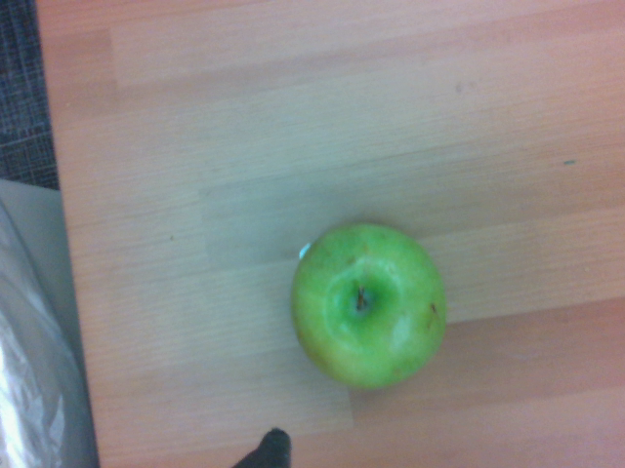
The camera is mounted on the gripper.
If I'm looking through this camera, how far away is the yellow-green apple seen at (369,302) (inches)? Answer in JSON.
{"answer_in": 9.7}
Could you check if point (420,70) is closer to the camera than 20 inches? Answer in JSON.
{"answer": true}
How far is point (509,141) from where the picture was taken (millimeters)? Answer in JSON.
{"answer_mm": 289}
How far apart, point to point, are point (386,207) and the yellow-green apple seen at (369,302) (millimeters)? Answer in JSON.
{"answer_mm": 62}
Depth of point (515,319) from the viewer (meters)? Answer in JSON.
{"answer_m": 0.287}
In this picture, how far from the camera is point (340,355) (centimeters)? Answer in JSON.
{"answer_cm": 24.5}
